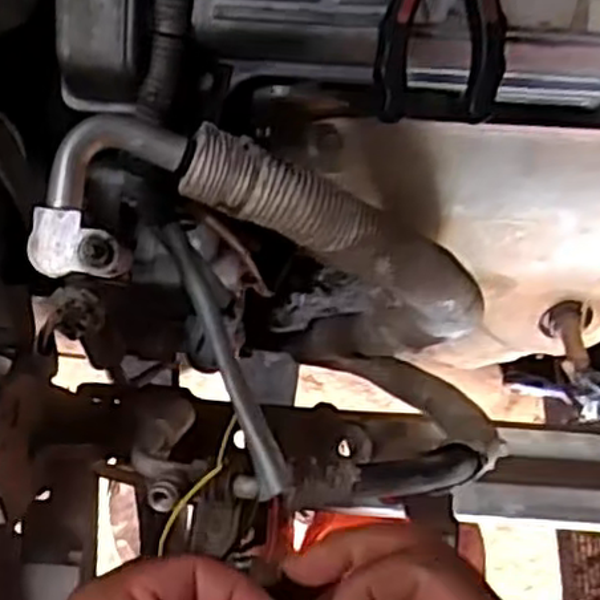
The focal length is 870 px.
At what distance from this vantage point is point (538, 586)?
1.38m

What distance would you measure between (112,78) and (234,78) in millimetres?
71

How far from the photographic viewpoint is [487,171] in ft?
1.77

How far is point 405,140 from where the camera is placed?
1.737ft

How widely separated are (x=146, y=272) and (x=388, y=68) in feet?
0.66

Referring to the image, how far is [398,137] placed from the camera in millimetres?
528

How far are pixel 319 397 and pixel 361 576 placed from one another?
1044 mm

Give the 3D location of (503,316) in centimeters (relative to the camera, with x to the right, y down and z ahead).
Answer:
(14.3, 1.5, 65.4)

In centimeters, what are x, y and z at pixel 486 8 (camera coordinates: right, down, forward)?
(7.6, -12.1, 40.9)

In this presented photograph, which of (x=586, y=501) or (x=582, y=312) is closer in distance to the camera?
(x=582, y=312)

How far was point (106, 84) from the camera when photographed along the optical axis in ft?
1.35

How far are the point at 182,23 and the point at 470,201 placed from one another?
213 mm

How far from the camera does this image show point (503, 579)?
1357 millimetres

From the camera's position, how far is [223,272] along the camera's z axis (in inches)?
21.86

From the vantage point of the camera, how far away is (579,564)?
1407 mm

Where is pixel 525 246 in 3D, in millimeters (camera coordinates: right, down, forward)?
(136, -30, 573)

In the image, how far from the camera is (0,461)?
1.238 ft

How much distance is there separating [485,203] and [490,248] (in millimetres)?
35

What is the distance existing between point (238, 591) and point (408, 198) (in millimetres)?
278
